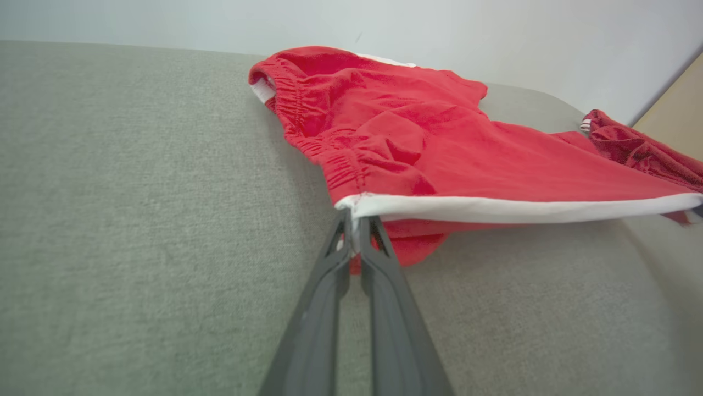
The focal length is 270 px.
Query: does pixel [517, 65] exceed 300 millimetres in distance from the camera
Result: Yes
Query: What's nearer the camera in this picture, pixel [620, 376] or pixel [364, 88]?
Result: Pixel [620, 376]
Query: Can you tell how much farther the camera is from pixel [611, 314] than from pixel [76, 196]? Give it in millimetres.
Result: Approximately 27 millimetres
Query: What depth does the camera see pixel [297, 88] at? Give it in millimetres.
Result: Approximately 184 millimetres
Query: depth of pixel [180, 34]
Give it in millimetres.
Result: Approximately 416 millimetres
